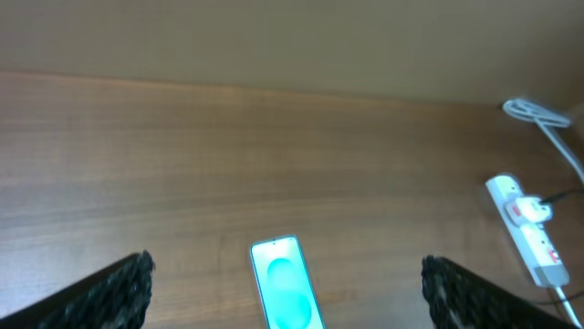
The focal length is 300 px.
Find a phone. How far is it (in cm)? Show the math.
Pixel: (285, 286)
Endpoints: (259, 292), (309, 280)
Span in the image = √((309 − 259)² + (292 − 280)²) = 51 px
Actual span ≈ 6.9 cm
Depth = focal length × actual span / span in the image = 300 × 6.9 / 51 = 40.6 cm
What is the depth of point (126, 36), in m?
0.433
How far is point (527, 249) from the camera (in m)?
0.516
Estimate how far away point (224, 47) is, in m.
0.476
